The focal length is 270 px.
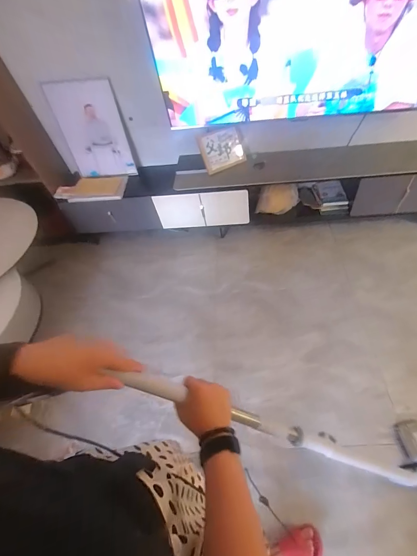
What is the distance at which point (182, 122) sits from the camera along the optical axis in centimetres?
150.8

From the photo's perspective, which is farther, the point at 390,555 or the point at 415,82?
the point at 415,82

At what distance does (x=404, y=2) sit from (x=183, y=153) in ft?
4.10

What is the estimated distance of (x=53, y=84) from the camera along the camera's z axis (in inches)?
63.05

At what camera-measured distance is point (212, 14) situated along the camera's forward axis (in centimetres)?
113.2

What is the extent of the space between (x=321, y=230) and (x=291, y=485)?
137.6cm

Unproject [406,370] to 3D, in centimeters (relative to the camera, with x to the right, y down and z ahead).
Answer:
(93.4, 43.7, 116.2)

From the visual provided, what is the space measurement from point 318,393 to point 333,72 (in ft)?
5.19

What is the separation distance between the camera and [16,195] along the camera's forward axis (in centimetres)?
178.9

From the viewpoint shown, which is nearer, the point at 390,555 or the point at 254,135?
the point at 390,555

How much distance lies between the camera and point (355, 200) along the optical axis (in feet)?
5.30

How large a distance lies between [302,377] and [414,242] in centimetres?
116.8

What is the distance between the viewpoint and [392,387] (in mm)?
1142

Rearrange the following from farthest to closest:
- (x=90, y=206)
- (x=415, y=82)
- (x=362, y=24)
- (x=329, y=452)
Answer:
(x=90, y=206)
(x=415, y=82)
(x=362, y=24)
(x=329, y=452)

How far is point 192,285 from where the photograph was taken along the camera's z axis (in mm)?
1689

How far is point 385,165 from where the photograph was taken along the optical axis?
4.782 feet

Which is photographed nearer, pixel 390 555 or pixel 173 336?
pixel 390 555

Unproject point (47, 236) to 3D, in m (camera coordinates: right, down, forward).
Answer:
(-1.057, -0.282, 1.969)

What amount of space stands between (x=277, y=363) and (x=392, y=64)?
1.55 m

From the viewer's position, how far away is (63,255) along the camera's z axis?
76.66 inches

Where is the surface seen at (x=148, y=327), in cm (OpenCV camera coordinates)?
(-31.0, 27.5, 153.4)

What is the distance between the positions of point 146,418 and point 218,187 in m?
1.24

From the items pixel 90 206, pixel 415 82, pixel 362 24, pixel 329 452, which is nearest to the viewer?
pixel 329 452
